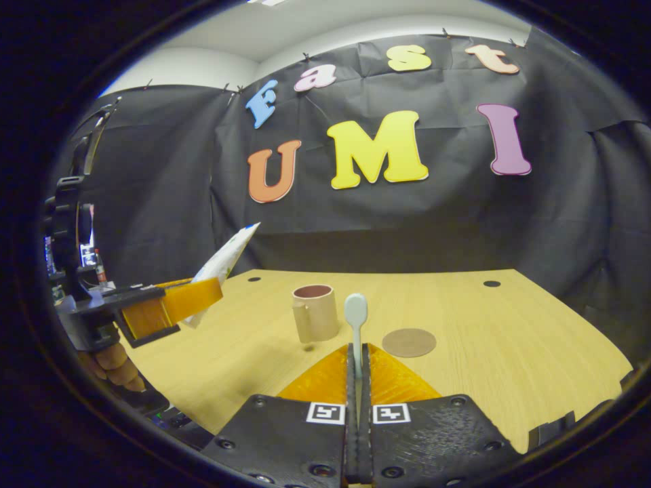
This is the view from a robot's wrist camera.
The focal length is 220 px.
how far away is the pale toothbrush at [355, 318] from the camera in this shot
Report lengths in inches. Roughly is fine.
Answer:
5 inches
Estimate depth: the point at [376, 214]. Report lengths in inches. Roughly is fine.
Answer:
28 inches
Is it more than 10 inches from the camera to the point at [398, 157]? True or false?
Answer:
true
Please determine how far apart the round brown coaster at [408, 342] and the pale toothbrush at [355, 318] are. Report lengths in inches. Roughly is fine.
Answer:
10 inches
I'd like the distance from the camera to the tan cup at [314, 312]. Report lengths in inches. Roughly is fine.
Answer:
14 inches
